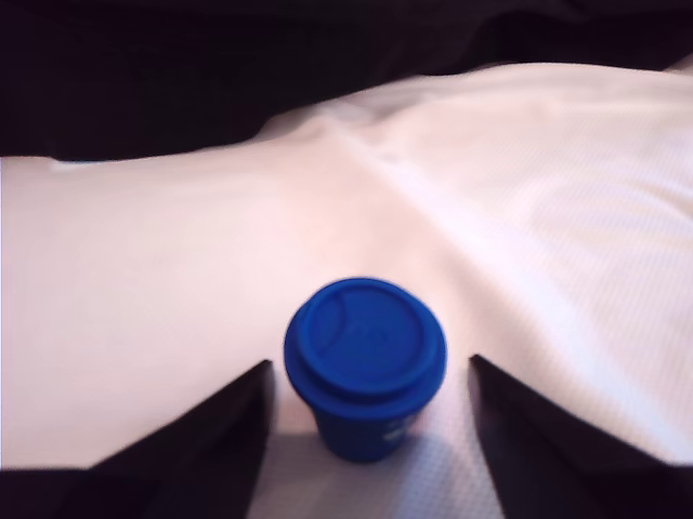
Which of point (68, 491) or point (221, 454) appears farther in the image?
point (221, 454)

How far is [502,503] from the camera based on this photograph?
109mm

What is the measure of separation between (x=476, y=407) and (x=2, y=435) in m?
0.128

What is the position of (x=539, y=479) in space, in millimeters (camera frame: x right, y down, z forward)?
(35, 41, 90)

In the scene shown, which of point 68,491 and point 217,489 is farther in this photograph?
point 217,489

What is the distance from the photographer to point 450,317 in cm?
16.7

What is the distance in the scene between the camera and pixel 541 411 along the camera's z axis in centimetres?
9.7

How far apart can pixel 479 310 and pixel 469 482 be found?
0.187ft

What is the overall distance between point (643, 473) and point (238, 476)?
0.250 ft

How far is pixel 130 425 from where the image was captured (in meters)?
0.140

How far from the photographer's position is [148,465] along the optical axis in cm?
8.1

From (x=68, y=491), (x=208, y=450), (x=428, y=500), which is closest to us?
(x=68, y=491)

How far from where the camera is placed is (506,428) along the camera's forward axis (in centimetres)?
10.4

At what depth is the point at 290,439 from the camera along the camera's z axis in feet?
0.456

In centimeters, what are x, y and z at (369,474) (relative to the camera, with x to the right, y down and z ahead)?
(0.5, 5.8, 13.2)

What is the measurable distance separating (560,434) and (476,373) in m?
0.034

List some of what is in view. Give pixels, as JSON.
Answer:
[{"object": "blue coffee capsule", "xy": [364, 361]}]

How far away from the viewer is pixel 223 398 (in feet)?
0.351
